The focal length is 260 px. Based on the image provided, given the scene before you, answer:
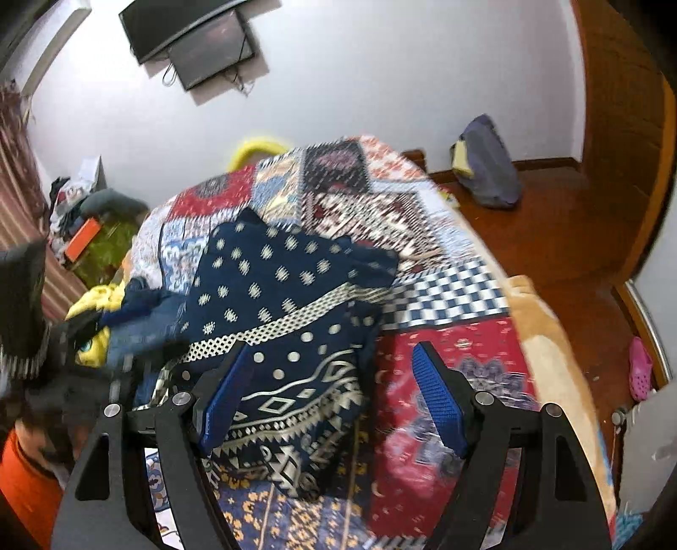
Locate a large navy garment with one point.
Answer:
[288,305]

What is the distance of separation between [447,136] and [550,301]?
95.5cm

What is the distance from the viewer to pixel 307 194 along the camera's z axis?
0.475 metres

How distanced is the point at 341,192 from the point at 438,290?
290mm

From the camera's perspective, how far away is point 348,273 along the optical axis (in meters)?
0.235

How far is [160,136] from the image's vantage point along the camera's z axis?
3.369 feet

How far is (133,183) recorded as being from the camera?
47.00 inches

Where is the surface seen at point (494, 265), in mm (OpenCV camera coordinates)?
(222, -20, 302)

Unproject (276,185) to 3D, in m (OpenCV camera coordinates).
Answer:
(-0.120, -0.209, 0.541)

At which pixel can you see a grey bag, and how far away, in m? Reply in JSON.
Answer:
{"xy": [487, 169], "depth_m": 0.984}

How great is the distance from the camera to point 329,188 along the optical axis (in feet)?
1.614

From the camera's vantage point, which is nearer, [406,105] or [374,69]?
[374,69]

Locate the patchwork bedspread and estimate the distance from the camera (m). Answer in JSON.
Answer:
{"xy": [444, 292], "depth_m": 0.284}

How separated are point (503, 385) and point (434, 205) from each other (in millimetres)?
341

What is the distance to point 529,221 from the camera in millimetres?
934

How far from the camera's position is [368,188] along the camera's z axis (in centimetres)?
49.3

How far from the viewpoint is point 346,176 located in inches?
20.20

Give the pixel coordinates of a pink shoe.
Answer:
[639,368]

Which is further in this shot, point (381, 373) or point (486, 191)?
point (486, 191)

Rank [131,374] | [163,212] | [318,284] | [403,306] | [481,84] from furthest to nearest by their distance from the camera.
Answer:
[481,84] → [163,212] → [403,306] → [318,284] → [131,374]

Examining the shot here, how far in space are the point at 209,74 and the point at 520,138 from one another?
1681 mm
